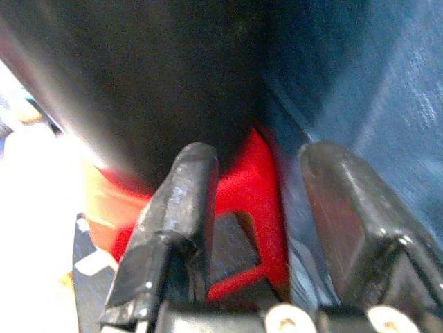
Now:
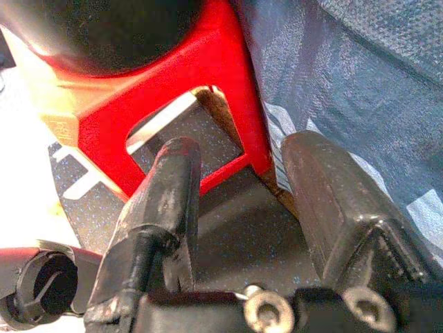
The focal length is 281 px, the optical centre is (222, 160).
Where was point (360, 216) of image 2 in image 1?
on the gripper
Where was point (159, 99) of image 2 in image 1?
hidden
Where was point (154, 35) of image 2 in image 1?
hidden
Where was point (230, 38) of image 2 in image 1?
[266, 174]
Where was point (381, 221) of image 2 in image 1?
on the gripper
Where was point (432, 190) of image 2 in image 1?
out of view
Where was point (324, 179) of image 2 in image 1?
on the gripper
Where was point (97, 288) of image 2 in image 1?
on the gripper
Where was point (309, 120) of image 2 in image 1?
hidden
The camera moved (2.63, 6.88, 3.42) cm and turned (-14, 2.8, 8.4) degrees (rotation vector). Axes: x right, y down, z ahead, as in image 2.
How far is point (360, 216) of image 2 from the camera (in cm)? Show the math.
In image 1: it moves with the camera, so can't triangulate
Depth ≈ 5.8 cm
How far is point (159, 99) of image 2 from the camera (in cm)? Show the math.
In image 1: hidden, so can't triangulate
Depth ≈ 35.3 cm
